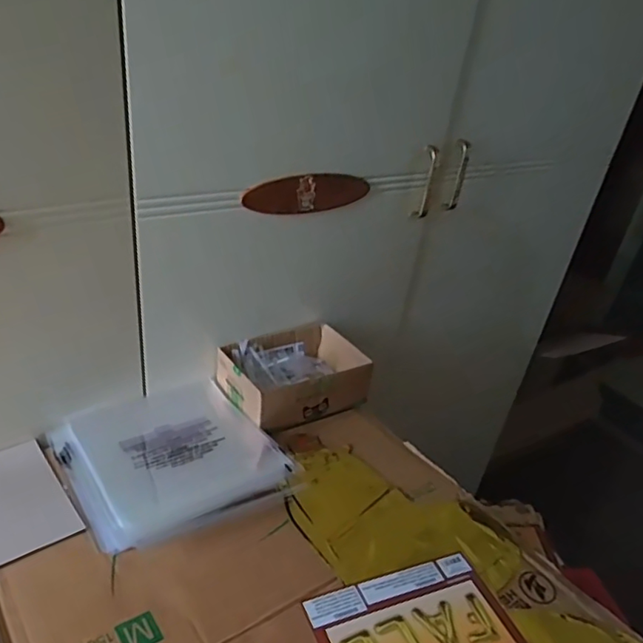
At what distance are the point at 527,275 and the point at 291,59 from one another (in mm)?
664

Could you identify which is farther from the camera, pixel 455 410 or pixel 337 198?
pixel 455 410

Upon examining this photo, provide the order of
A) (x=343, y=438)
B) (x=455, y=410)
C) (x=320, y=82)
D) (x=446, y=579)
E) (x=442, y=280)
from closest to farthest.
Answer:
(x=446, y=579) < (x=343, y=438) < (x=320, y=82) < (x=442, y=280) < (x=455, y=410)

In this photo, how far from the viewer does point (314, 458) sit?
71.4 centimetres

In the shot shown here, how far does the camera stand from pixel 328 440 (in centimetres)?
75.3

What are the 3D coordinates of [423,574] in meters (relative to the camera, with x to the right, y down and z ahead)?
(0.108, 0.269, 0.585)

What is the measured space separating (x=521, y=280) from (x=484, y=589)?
841 millimetres

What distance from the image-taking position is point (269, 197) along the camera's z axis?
0.723 m

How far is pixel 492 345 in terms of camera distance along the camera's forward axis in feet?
4.474

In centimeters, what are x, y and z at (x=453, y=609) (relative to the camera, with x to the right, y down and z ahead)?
(13.3, 29.1, 55.4)

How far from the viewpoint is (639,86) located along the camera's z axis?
1.083 meters

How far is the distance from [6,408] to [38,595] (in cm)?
25.2

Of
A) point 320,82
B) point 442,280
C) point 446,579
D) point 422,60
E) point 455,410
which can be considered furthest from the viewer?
point 455,410

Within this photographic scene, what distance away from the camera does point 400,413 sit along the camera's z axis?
4.714 ft

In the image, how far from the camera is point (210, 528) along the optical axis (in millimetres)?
595

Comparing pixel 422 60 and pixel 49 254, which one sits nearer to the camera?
pixel 49 254

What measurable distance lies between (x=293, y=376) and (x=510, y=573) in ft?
1.253

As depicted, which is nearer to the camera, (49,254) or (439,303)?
(49,254)

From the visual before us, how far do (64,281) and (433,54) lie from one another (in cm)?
60.5

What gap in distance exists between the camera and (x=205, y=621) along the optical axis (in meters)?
0.501

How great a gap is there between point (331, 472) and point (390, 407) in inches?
29.53

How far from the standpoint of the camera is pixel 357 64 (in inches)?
38.30

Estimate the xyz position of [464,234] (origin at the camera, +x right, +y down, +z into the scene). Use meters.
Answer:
(0.302, -0.178, 1.248)
